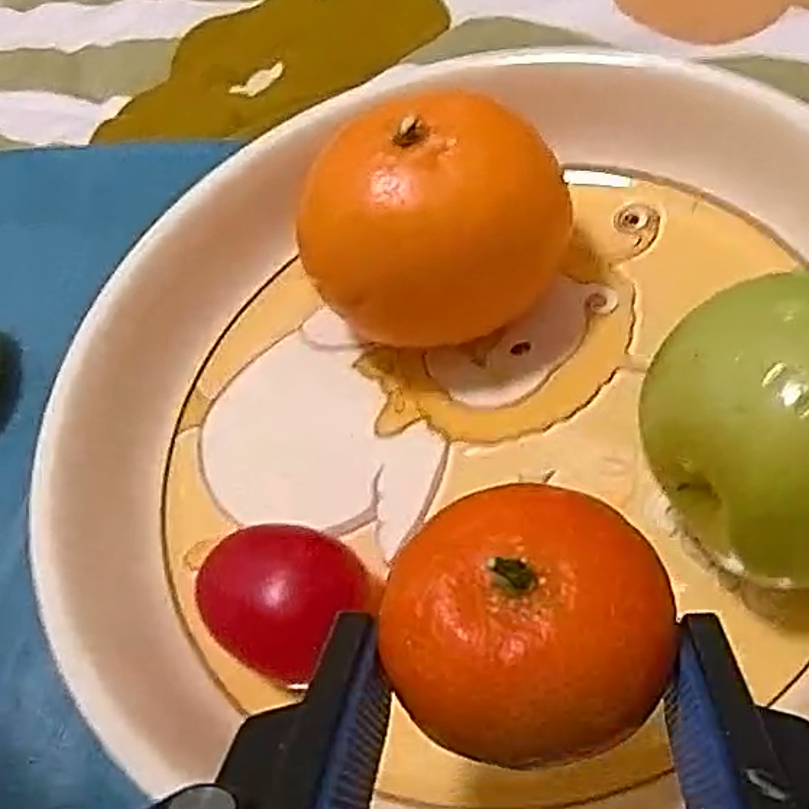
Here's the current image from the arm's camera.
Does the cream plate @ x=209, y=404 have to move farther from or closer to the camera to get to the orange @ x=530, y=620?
Closer
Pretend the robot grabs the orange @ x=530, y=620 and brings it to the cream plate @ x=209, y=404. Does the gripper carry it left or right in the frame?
Left
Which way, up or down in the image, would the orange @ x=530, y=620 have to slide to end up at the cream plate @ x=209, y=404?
Up
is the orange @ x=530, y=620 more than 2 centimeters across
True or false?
True
